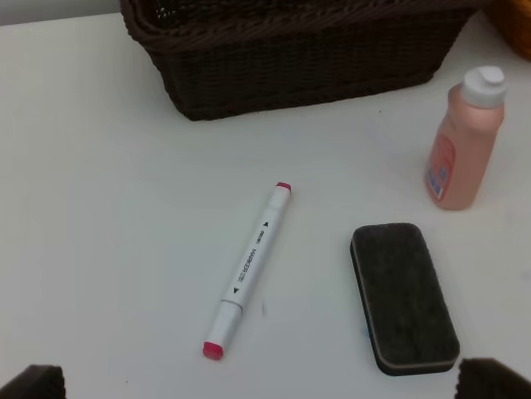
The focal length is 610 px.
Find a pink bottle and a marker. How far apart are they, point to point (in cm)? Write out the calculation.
Pink bottle: at (463, 143), depth ≈ 43.1 cm
Marker: at (246, 269), depth ≈ 45.1 cm
Gap in the image plane ≈ 17.7 cm
Depth gap = 45.1 − 43.1 = 2.0 cm
Total distance = √(gap in the image plane² + depth gap²) = √(17.7² + 2.0²) = 17.8 cm
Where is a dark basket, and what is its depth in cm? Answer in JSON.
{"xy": [295, 43], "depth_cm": 49.2}
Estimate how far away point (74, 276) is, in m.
0.46
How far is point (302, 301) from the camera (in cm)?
44.4
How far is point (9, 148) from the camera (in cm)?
54.3
